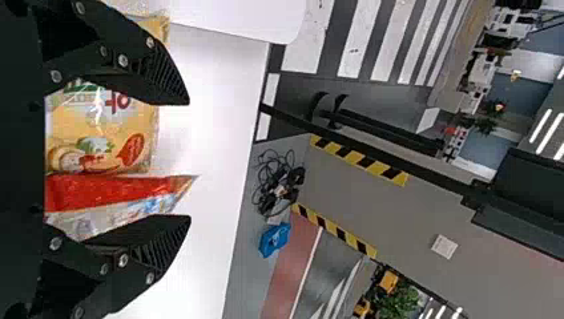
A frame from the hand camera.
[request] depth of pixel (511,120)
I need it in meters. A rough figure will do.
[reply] 11.1
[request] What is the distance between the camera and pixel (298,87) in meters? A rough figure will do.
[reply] 1.9
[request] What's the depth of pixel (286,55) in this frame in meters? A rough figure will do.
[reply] 1.7
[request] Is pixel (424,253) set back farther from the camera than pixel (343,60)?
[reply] nope
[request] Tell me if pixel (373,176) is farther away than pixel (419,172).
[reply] yep
